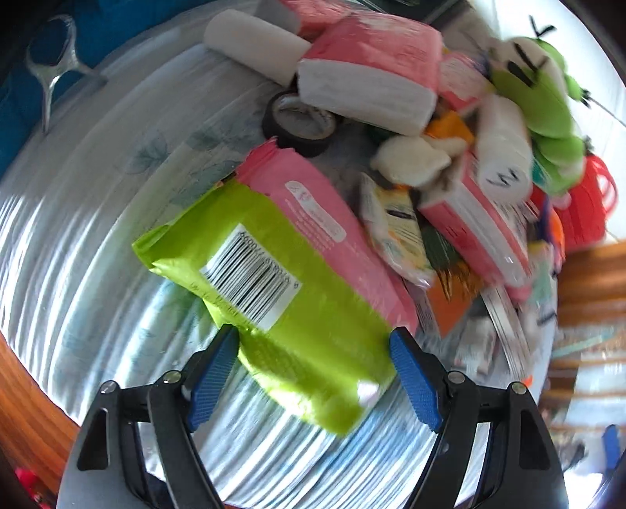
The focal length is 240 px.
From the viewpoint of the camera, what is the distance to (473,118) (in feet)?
0.52

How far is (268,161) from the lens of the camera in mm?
116

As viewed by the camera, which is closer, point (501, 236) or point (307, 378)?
point (307, 378)

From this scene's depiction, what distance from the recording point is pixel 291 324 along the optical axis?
9.9cm

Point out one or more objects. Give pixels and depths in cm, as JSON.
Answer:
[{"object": "green-pink wipes pack", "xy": [274, 270], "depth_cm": 10.1}]

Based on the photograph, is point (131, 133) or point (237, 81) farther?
point (237, 81)

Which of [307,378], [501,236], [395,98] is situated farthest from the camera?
[501,236]

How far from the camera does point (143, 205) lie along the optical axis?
114 mm

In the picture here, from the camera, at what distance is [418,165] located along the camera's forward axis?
14.6 centimetres

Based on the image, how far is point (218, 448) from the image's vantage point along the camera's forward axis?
10.6cm

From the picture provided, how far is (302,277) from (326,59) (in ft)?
0.42

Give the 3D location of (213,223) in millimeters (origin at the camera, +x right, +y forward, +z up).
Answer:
(-43, 98, 14)

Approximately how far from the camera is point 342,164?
0.17 metres

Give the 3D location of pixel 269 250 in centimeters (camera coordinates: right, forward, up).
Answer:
(-1.8, 10.2, 0.2)

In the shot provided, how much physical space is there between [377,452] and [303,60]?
0.30 m

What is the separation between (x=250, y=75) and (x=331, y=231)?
157 millimetres

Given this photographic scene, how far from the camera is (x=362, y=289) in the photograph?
11.4 centimetres

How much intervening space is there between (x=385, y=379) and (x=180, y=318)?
0.11 metres
